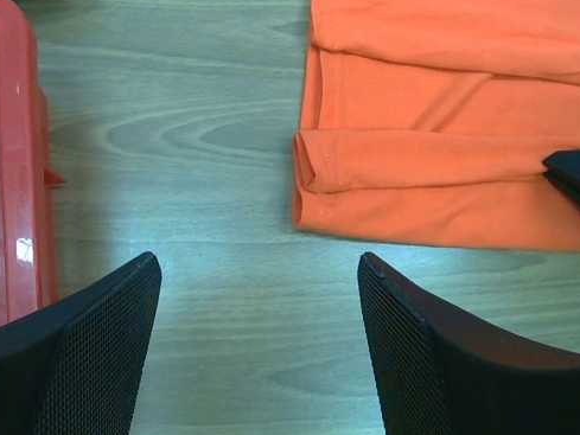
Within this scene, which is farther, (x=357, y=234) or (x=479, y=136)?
(x=479, y=136)

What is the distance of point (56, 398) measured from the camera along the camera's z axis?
0.08 metres

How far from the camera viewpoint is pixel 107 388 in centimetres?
10.6

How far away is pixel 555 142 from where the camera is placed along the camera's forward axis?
1.041ft

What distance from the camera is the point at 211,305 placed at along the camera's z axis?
271mm

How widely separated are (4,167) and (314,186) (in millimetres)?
157

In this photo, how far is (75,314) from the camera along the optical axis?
0.09m

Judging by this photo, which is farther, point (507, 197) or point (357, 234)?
point (507, 197)

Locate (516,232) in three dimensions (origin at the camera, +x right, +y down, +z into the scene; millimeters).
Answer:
(145, 10, 301)

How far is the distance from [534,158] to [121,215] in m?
0.27

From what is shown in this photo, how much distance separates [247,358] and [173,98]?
163mm

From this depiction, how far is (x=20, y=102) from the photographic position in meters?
0.19

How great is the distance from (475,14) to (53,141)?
29.0cm

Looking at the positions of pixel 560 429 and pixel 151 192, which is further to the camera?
pixel 151 192

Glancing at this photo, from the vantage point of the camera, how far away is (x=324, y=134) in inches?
10.94

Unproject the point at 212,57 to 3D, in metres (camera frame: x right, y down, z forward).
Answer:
(-0.049, -0.102, 0.292)

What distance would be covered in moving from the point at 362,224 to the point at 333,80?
0.317 ft

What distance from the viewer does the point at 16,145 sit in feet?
0.63

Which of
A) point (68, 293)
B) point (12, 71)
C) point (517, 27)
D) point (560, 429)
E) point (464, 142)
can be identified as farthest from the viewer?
point (517, 27)

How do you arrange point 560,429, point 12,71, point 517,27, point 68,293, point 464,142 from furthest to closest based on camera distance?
point 517,27, point 464,142, point 68,293, point 12,71, point 560,429

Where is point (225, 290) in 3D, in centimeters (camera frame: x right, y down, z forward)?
(-3.8, 4.3, 27.3)

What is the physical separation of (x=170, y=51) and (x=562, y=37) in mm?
274

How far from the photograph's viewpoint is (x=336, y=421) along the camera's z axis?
273mm
